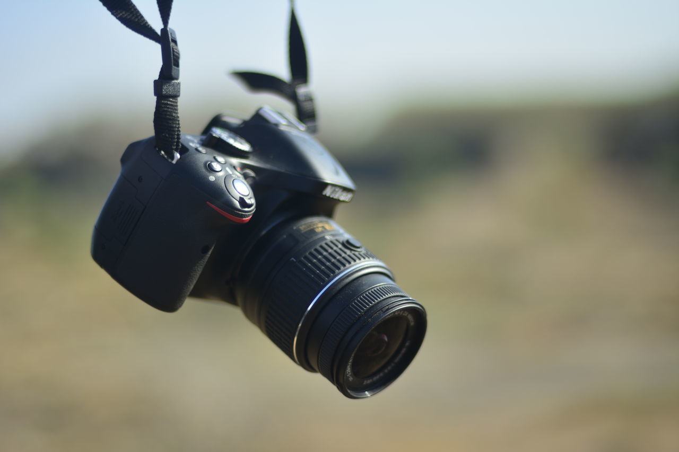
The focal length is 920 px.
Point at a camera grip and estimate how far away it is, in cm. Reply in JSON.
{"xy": [155, 235], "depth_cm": 43.2}
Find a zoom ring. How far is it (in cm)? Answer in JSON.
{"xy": [306, 287], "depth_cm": 46.0}
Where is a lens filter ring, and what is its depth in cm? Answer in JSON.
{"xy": [373, 341], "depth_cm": 47.2}
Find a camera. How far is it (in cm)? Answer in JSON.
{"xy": [260, 246], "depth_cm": 48.0}
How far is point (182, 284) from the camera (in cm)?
44.2
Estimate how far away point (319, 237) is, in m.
0.477
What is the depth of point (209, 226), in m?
0.434
